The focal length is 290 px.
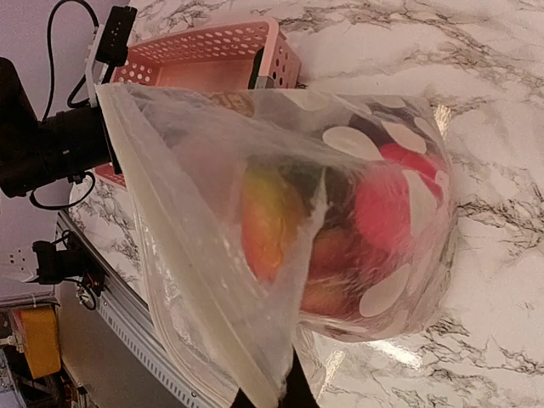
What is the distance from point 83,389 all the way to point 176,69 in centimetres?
91.3

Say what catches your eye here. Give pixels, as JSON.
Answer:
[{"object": "thin clear zipper strip", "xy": [162, 230]}]

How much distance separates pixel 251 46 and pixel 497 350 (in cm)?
42.2

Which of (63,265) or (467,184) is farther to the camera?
(63,265)

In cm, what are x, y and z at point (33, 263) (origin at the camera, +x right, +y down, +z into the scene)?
(-44.9, 12.1, 43.8)

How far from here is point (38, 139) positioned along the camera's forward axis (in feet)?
0.594

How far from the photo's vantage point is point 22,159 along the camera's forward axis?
6.92 inches

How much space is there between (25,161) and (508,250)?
42.3 centimetres

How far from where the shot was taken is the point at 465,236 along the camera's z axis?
226mm

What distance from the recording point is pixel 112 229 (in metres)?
0.513

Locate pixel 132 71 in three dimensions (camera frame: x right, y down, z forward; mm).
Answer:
(-214, -209, 409)

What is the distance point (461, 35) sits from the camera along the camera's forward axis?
220mm

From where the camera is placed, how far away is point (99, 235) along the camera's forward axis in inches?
21.34

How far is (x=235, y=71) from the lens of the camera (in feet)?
1.181

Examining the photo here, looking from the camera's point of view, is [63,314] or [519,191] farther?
[63,314]

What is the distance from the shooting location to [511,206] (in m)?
0.203

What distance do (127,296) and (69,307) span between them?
0.354 meters

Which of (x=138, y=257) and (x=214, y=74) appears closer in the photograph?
(x=214, y=74)
